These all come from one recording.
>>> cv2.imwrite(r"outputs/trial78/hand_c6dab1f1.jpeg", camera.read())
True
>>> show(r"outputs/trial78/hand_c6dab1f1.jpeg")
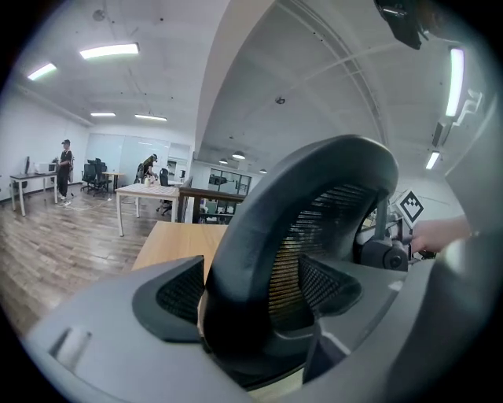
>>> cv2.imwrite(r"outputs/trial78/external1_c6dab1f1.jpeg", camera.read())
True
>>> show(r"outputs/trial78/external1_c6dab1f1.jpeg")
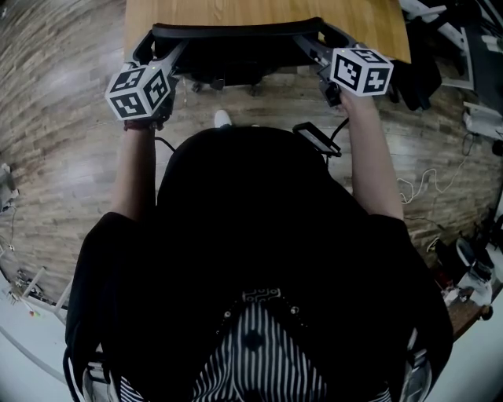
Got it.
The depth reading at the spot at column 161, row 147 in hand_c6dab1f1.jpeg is 4.2 meters.
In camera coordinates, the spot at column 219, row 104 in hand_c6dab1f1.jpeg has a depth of 2.9 meters.
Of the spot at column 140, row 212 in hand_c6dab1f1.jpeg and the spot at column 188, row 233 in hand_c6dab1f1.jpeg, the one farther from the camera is the spot at column 140, row 212 in hand_c6dab1f1.jpeg.
